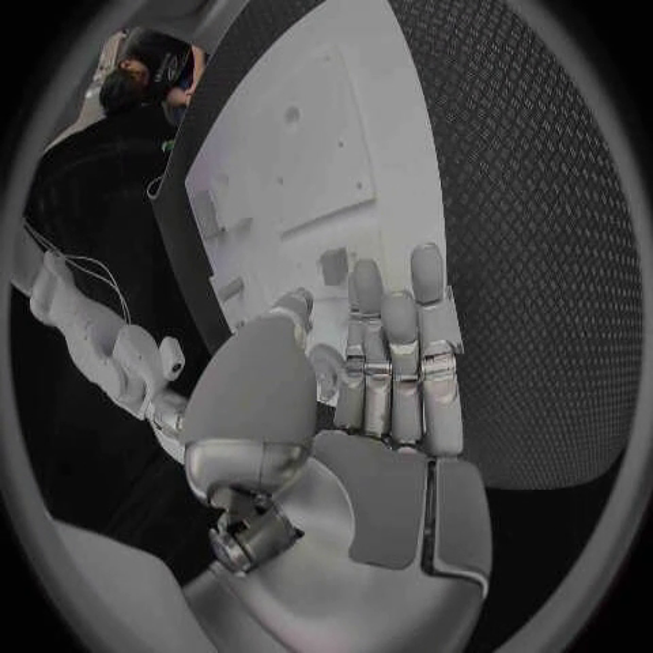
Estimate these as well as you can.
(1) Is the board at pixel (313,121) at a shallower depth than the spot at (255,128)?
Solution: yes
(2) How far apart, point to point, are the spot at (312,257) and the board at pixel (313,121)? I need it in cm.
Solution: My estimate is 10.6 centimetres.
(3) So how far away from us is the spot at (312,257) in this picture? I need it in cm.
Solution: Approximately 18.8 centimetres.
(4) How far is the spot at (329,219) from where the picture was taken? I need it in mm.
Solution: Approximately 161 millimetres.
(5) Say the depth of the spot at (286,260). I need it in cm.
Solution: 21.1 centimetres.
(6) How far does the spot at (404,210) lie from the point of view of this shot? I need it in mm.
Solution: Somewhere near 124 millimetres.
